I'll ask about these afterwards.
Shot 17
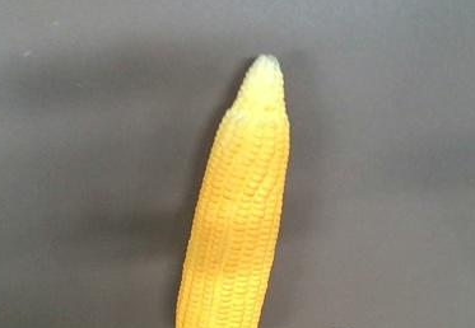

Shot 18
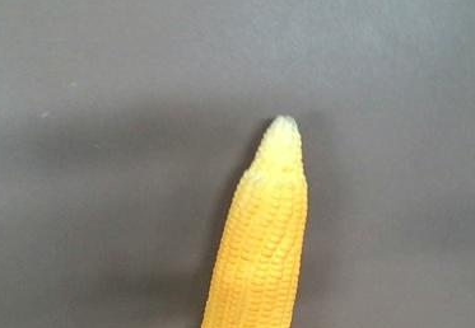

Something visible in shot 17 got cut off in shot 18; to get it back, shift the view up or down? down
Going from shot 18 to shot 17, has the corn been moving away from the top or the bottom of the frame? the bottom
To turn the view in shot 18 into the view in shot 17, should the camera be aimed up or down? down
